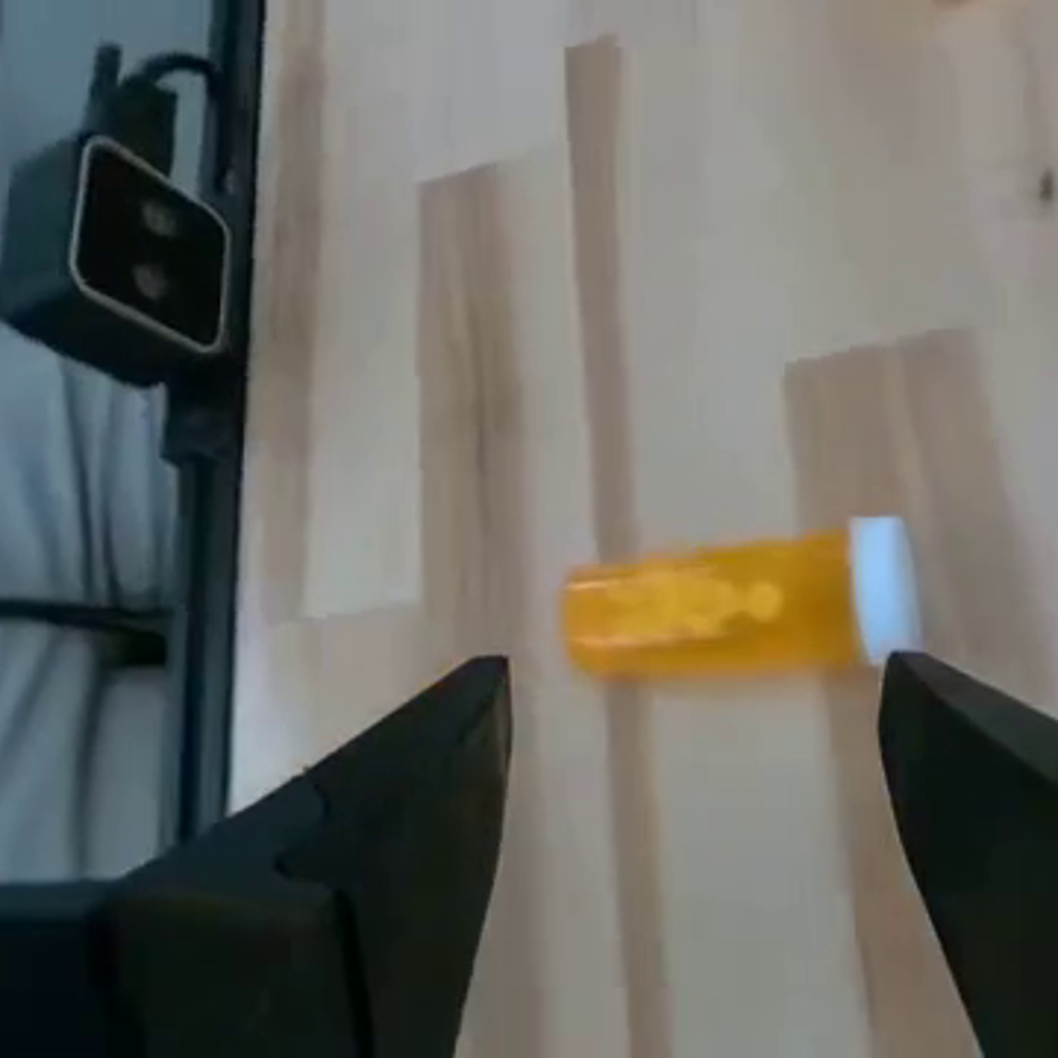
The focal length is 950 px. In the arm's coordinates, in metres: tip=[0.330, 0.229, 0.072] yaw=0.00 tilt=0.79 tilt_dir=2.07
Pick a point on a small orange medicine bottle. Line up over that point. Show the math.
Small orange medicine bottle: at (777, 603)
Going straight down, the gripper lands at: (848, 748)
Offset right in the picture ≈ -0.007 m
Offset up in the picture ≈ 0.025 m
Picture right, in the arm's axes = (cos(yaw), sin(yaw)) = (cos(0.00), sin(0.00)) = (1.000, 0.000)
Picture up, in the arm's axes = (-sin(yaw), cos(yaw)) = (0.000, 1.000)
Move = offset right * picture right + offset up * picture up = -0.007 * (1.000, 0.000) + 0.025 * (0.000, 1.000) = (-0.007, 0.025) m
Goal = tip + move = (0.330, 0.229) + (-0.007, 0.025) = (0.323, 0.254) m
Distance to move = sqrt((-0.007)^2 + 0.025^2) = 0.026 m
Already lined up (within 0.02 m)? 0.026 >= 0.02, so no
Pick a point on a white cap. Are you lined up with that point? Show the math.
White cap: at (880, 533)
Going straight down, the gripper lands at: (848, 748)
Offset right in the picture ≈ 0.012 m
Offset up in the picture ≈ 0.036 m
Picture right, in the arm's axes = (cos(yaw), sin(yaw)) = (cos(0.00), sin(0.00)) = (1.000, 0.000)
Picture up, in the arm's axes = (-sin(yaw), cos(yaw)) = (0.000, 1.000)
Move = offset right * picture right + offset up * picture up = 0.012 * (1.000, 0.000) + 0.036 * (0.000, 1.000) = (0.012, 0.036) m
Goal = tip + move = (0.330, 0.229) + (0.012, 0.036) = (0.342, 0.265) m
Distance to move = sqrt(0.012^2 + 0.036^2) = 0.038 m
Lined up (within 0.02 m)? 0.038 >= 0.02, so no
